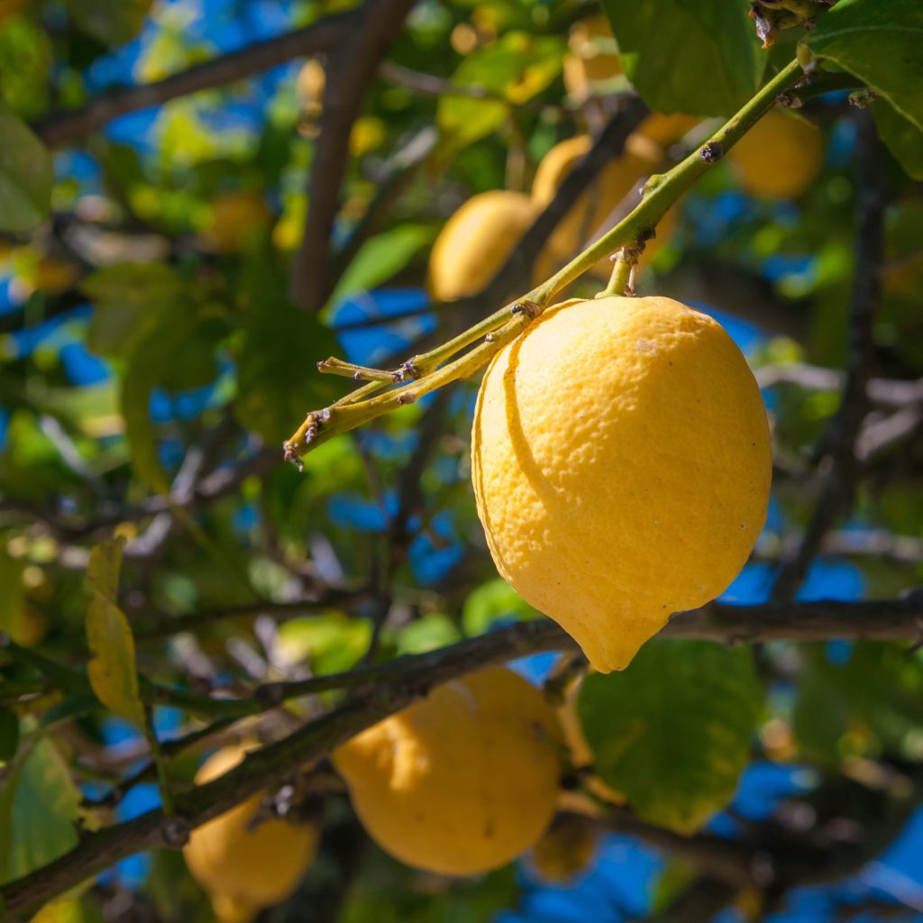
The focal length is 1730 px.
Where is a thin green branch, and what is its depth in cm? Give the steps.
Position in the image: (537, 297)
Edges: (297, 462), (799, 75)
Size in the image = √((799 − 297)² + (462 − 75)²) = 634 px
Actual size ≈ 15.3 cm
Depth = focal length × actual size ÷ size in the image = 1730 × 15.3 ÷ 634 = 41.7 cm
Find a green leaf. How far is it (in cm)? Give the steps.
Position in the image: (673, 728)
Edges: (640, 815), (708, 642)
Size in the image = √((708 − 640)² + (815 − 642)²) = 186 px
Actual size ≈ 6.4 cm
Depth = focal length × actual size ÷ size in the image = 1730 × 6.4 ÷ 186 = 59.5 cm
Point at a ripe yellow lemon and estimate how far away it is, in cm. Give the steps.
Position in the image: (618, 466)
Edges: (607, 671), (629, 300)
Size in the image = √((629 − 607)² + (671 − 300)²) = 372 px
Actual size ≈ 9.0 cm
Depth = focal length × actual size ÷ size in the image = 1730 × 9.0 ÷ 372 = 41.9 cm
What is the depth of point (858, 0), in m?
0.42
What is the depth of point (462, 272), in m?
0.83
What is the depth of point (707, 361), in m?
0.42
